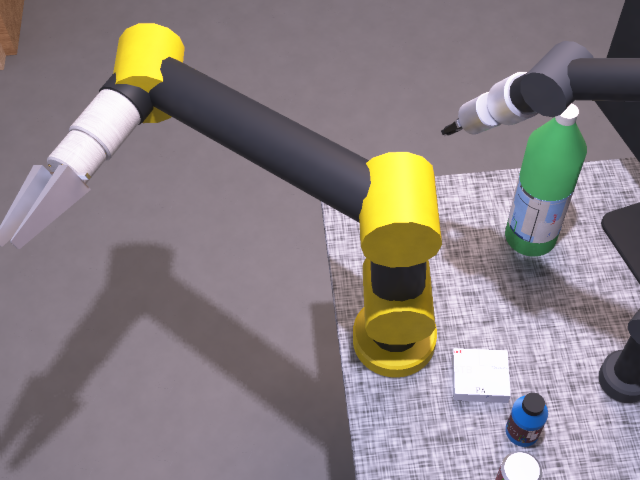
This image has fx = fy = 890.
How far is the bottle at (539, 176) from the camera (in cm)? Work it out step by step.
True size ~ 8.5 cm
Edges: (520, 170), (574, 188)
Size in the image = sqrt((574 - 520)**2 + (188 - 170)**2) = 57 px
Distance from the camera = focal length * true size / size in the image = 890 * 8.5 / 57 = 132.7 cm
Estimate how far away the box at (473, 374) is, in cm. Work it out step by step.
True size ~ 8.3 cm
Edges: (453, 374), (508, 376)
Size in the image = sqrt((508 - 453)**2 + (376 - 374)**2) = 55 px
Distance from the camera = focal length * true size / size in the image = 890 * 8.3 / 55 = 134.3 cm
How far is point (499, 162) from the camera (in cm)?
250.3
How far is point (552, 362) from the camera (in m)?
1.381
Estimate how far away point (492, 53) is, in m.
2.750
